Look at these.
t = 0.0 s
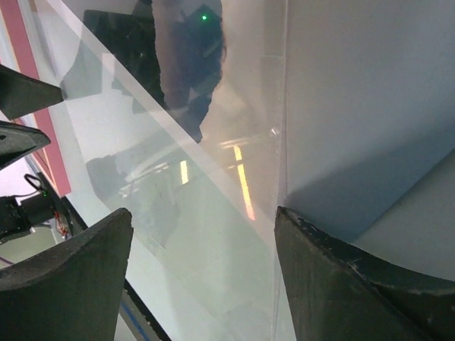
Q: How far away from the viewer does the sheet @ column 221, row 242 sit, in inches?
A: 8.1 inches
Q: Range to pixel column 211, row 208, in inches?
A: 7.9 inches
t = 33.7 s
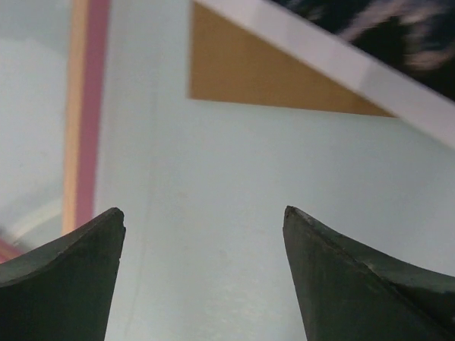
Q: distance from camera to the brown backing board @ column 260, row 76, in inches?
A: 7.6 inches
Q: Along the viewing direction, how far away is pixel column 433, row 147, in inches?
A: 6.7 inches
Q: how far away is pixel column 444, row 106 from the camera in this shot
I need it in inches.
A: 6.4 inches
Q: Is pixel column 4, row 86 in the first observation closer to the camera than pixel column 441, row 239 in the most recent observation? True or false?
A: false
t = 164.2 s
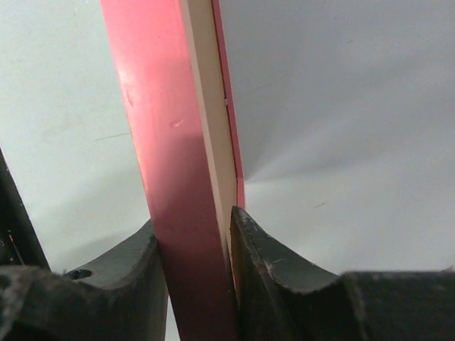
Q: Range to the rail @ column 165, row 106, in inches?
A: 3.2 inches
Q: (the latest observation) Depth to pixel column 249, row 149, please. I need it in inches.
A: 17.5 inches
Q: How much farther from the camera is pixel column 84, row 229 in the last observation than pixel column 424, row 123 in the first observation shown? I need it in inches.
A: 11.4 inches
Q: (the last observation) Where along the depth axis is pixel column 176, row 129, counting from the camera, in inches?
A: 3.3 inches
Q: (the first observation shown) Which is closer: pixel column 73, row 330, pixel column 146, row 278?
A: pixel column 73, row 330
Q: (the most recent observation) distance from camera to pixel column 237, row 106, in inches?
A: 16.7 inches
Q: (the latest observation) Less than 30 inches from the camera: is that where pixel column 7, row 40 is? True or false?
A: true
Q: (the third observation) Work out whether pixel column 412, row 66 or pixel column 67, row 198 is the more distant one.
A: pixel column 412, row 66
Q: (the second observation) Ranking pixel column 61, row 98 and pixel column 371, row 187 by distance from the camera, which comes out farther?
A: pixel column 61, row 98
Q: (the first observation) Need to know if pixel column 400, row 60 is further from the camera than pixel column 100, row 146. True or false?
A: false
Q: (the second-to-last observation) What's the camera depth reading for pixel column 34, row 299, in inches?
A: 2.7 inches
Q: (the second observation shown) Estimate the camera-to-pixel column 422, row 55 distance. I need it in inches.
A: 6.3 inches
